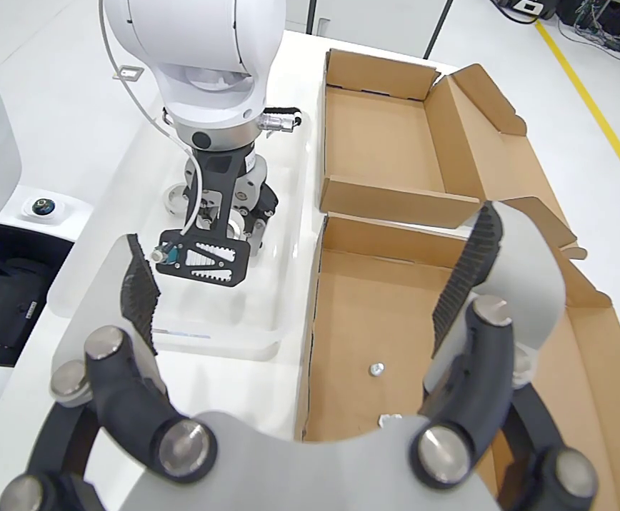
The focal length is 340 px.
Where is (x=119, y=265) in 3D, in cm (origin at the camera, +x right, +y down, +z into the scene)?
(-5.8, 0.3, 10.5)

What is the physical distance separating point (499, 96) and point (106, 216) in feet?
2.34

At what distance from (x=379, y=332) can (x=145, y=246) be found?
29.3cm

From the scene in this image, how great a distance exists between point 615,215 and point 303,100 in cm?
187.9

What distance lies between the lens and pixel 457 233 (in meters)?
0.50

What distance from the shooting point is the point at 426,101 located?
63.4cm

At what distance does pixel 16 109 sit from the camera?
4.703ft

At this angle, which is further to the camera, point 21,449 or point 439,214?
point 439,214

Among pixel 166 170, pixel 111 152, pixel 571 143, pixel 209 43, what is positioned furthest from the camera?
pixel 571 143

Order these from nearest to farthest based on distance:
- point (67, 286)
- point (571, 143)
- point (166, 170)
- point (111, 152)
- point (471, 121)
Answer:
1. point (67, 286)
2. point (166, 170)
3. point (471, 121)
4. point (111, 152)
5. point (571, 143)

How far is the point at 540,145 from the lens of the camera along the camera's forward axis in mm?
1817

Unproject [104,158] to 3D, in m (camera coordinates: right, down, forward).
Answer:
(-0.851, -0.391, 1.369)

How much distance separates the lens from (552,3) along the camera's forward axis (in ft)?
8.65

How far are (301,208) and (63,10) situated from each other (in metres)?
2.43

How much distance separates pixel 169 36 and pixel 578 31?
165.15 inches

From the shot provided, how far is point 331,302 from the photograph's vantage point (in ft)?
1.35

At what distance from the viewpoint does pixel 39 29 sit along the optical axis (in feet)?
5.65

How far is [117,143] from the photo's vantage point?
4.652 ft

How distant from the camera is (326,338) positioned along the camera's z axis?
390 millimetres

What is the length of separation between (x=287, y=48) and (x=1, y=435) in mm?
725

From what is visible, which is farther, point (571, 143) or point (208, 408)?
point (571, 143)

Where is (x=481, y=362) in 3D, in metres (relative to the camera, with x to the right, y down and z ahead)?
(0.036, 0.023, 0.074)

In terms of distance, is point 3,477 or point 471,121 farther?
point 471,121
